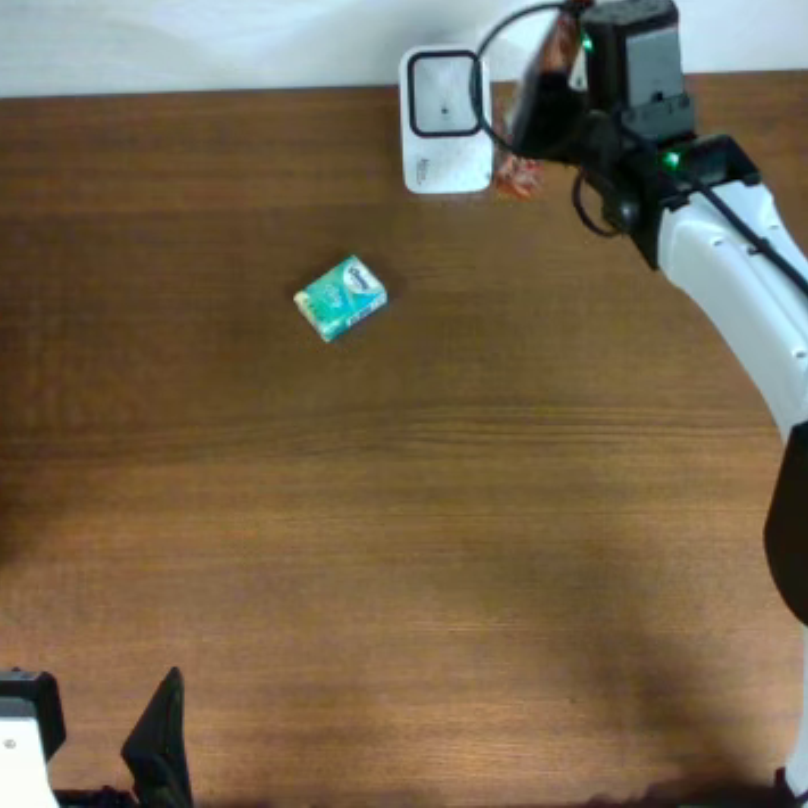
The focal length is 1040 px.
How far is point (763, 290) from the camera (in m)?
0.565
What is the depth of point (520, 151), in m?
0.786
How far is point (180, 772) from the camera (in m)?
0.579
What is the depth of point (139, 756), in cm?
53.6
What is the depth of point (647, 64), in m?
0.647
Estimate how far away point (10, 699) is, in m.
0.606
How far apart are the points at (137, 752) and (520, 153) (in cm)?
49.5
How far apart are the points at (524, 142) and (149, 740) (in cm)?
49.3
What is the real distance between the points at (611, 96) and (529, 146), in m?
0.118
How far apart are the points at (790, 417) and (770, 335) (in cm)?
4.6
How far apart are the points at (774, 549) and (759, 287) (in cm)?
14.3
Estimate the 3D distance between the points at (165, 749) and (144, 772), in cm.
1.9
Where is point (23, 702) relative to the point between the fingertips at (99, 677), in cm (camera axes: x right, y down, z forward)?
-4.6, 1.6, 0.2
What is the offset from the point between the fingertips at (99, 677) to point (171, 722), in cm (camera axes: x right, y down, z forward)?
4.9, 2.0, -2.4
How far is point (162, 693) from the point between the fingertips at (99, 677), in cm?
5.9
